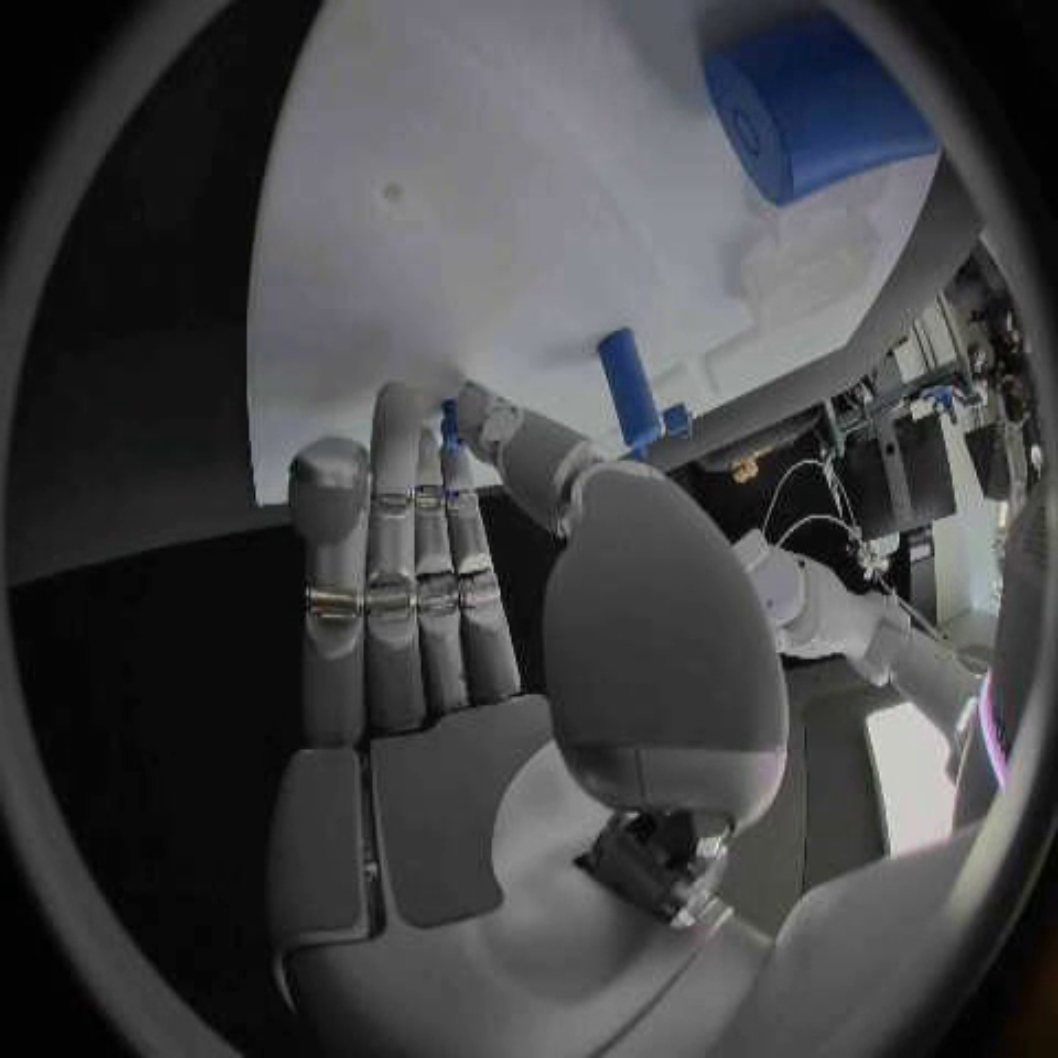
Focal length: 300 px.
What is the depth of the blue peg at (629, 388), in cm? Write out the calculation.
Actual size ≈ 4.1 cm
Edges: (612, 334), (647, 445)
Size in pixels = √((647 - 612)² + (445 - 334)²) = 116 px
Depth = focal length × actual size / size in pixels = 300 × 4.1 / 116 = 10.6 cm
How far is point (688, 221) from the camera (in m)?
0.072
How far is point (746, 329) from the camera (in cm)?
14.1
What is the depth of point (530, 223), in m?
0.066
